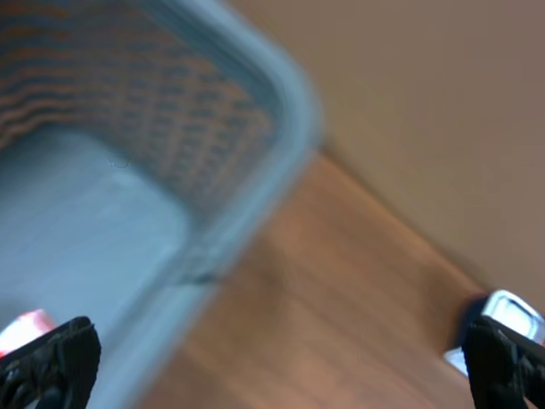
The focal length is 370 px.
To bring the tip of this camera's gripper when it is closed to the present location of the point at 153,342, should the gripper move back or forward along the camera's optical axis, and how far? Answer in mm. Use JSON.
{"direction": "forward", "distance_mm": 83}

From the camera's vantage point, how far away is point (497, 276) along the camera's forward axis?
0.610m

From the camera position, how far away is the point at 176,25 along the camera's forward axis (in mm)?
287

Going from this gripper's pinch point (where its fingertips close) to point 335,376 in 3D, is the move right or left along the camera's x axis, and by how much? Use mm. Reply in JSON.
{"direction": "right", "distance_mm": 81}

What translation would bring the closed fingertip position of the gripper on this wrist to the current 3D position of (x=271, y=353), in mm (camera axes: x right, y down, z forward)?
(-2, 156, 371)

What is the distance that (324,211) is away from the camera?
586 mm

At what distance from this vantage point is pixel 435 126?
0.497 m

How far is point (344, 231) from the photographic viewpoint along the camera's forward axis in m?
0.584

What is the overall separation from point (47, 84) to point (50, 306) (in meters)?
0.230

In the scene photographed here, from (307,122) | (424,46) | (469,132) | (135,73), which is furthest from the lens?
(469,132)

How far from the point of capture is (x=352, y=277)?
0.554 m

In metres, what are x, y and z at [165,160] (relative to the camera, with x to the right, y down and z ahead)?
(-0.120, -0.049, 0.418)

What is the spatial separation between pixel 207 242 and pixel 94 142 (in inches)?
12.84

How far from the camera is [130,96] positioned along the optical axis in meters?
0.372

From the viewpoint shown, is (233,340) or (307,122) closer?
(307,122)

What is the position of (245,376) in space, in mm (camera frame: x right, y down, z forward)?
(-32, 208, 444)

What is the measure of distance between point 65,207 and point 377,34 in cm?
42.8

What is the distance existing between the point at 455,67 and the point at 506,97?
6.8cm

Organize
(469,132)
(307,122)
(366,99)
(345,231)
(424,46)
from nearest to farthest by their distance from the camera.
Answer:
1. (307,122)
2. (424,46)
3. (469,132)
4. (366,99)
5. (345,231)

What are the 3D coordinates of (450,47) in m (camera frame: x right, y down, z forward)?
(0.207, -0.183, 0.420)

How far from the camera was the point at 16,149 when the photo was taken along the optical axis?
0.426 metres

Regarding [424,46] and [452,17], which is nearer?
[452,17]

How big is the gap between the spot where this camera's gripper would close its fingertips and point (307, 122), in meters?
0.194

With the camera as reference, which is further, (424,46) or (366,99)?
(366,99)

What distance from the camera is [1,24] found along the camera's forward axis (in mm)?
323

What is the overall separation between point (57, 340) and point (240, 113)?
0.831ft

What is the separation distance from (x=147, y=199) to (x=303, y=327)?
26.4 cm
